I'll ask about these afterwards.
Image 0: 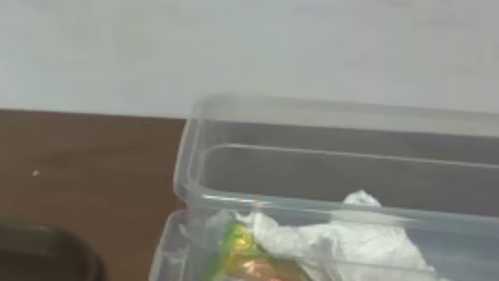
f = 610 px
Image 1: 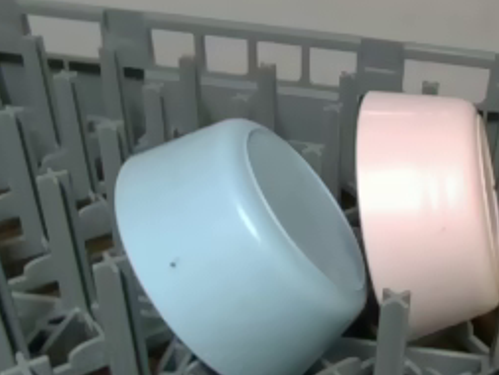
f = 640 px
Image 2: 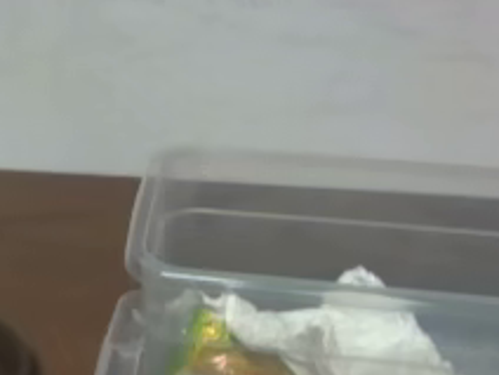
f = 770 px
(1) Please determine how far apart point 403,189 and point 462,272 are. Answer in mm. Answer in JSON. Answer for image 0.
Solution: {"estimate_mm": 69}
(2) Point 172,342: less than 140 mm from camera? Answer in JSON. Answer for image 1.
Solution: {"estimate": false}
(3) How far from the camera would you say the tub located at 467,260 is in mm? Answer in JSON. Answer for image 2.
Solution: {"estimate_mm": 420}
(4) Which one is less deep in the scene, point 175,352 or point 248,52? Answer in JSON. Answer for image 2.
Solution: {"estimate": "point 175,352"}
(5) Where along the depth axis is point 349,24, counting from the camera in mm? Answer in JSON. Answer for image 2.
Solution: {"estimate_mm": 592}
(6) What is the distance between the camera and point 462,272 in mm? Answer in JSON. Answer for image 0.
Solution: {"estimate_mm": 366}
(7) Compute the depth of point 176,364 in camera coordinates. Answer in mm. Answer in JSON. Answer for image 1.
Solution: {"estimate_mm": 316}
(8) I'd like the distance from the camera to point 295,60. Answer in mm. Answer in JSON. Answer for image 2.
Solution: {"estimate_mm": 598}
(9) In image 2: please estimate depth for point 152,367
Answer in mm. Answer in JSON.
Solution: {"estimate_mm": 372}
